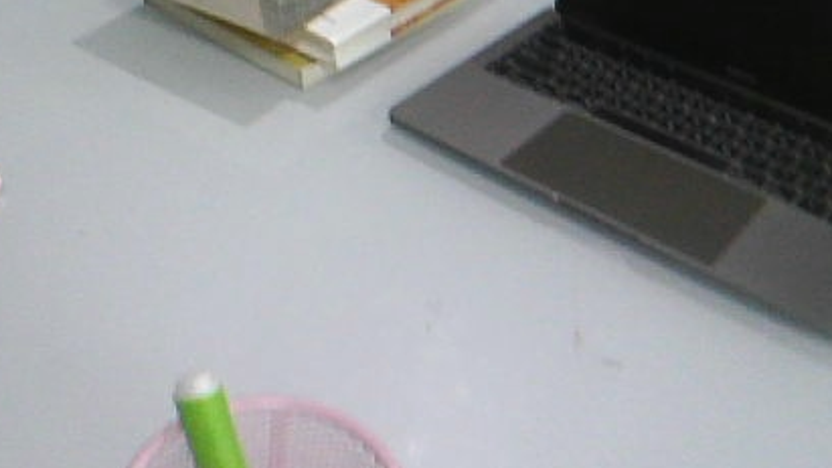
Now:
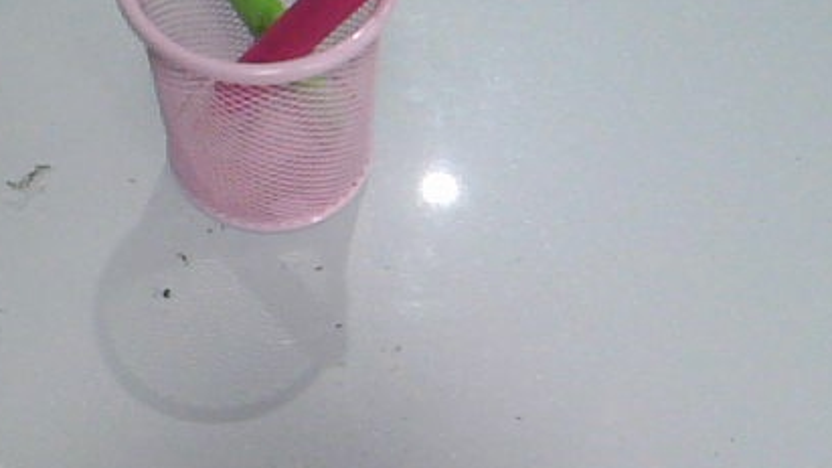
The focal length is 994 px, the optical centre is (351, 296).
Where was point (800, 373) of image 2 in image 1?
out of view
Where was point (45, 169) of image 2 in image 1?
out of view
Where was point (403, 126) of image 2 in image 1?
out of view
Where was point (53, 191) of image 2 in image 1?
out of view
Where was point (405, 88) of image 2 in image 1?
out of view
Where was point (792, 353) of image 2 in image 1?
out of view
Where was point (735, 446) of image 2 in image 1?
out of view
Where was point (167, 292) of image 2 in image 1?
out of view
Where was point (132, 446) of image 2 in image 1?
out of view
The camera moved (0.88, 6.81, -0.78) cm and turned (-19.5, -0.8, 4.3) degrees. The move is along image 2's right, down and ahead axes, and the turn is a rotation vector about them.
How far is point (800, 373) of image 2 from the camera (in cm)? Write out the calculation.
In image 1: out of view, so can't triangulate
Depth ≈ 36.4 cm
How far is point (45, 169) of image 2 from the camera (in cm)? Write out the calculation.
In image 1: out of view, so can't triangulate
Depth ≈ 39.3 cm
